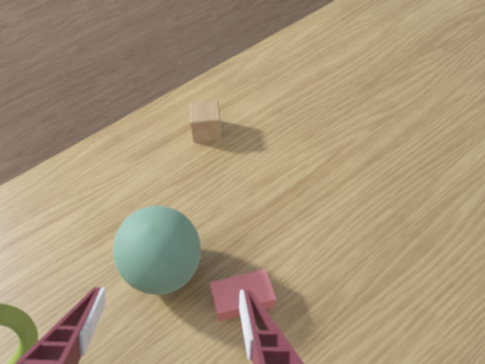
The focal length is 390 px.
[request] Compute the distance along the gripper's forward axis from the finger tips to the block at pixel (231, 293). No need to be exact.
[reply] 8 centimeters ahead.
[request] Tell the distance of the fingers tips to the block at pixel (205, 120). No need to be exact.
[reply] Close to 20 centimeters.
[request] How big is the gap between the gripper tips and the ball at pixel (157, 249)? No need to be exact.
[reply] 7 centimeters, roughly.
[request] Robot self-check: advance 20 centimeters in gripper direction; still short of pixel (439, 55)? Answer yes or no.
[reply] yes
